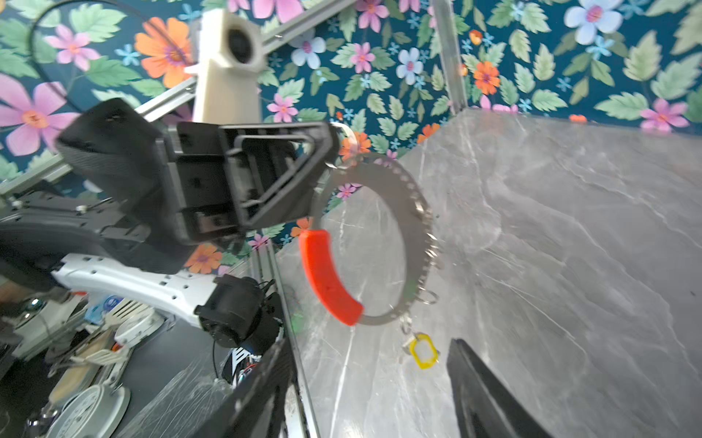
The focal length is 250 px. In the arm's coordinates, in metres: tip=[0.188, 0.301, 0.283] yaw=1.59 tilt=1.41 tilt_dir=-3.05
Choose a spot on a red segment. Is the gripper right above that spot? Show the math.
Red segment: pixel (340, 303)
Where the gripper would land: below the image
Offset right in the image ≈ -0.029 m
Offset up in the image ≈ 0.046 m
Image right, in the arm's axes = (cos(yaw), sin(yaw)) = (cos(1.59), sin(1.59)) = (-0.019, 1.000)
Image up, in the arm's axes = (-sin(yaw), cos(yaw)) = (-1.000, -0.019)
Move = offset right * image right + offset up * image up = -0.029 * (-0.019, 1.000) + 0.046 * (-1.000, -0.019) = (-0.045, -0.030) m
New position = tip + move = (0.188, 0.301) + (-0.045, -0.030) = (0.143, 0.271) m
Length of the move = sqrt((-0.045)^2 + (-0.030)^2) = 0.054 m
Lined up (within 0.02 m)? 0.054 >= 0.02, so no
